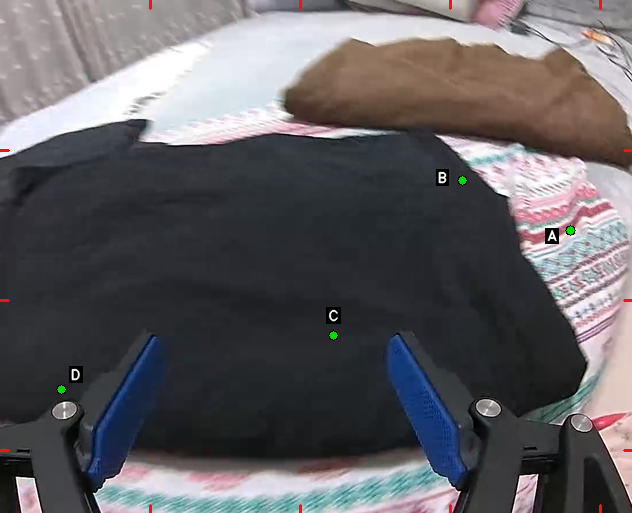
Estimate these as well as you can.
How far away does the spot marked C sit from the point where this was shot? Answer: 23.6cm
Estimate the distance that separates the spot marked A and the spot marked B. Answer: 14.1cm
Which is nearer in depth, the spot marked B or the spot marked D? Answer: the spot marked D
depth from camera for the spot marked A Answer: 30.9cm
